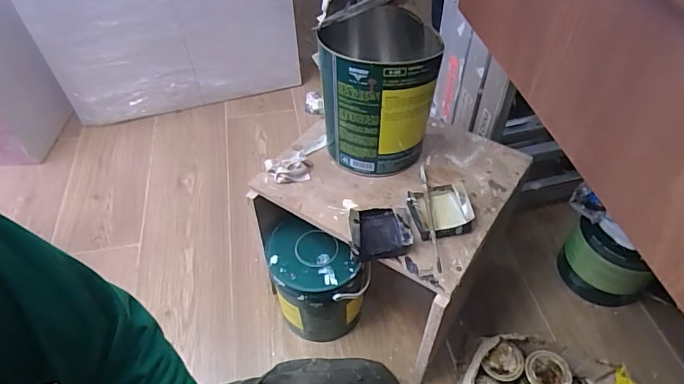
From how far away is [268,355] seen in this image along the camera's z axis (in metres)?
0.87

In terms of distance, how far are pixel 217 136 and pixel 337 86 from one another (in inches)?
27.96

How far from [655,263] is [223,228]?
2.864ft

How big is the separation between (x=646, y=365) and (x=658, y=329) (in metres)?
0.07

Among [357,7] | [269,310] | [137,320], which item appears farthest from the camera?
[269,310]

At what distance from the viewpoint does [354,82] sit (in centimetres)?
60.3

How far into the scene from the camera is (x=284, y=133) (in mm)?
1273

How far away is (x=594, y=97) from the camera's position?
340 mm

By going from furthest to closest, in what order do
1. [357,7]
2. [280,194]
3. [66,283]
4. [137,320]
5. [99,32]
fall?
[99,32]
[280,194]
[357,7]
[137,320]
[66,283]

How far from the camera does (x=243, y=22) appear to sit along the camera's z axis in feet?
3.85

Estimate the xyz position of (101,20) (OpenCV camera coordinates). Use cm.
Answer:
(-54.8, -38.9, 103.4)

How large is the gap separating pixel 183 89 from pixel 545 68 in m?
1.03

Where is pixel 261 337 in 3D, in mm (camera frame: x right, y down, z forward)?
(-157, 284, 888)

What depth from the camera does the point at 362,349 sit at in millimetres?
864

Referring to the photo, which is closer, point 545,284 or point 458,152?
point 458,152

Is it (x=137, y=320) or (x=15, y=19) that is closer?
(x=137, y=320)

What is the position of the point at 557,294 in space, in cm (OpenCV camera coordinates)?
(43.7, 20.7, 92.2)

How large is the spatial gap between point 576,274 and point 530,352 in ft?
0.70

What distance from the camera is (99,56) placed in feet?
3.57

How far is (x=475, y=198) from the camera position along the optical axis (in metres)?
0.69

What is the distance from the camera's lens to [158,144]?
1.21 m

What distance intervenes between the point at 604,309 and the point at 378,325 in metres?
0.45

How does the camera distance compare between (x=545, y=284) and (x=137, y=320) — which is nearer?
(x=137, y=320)
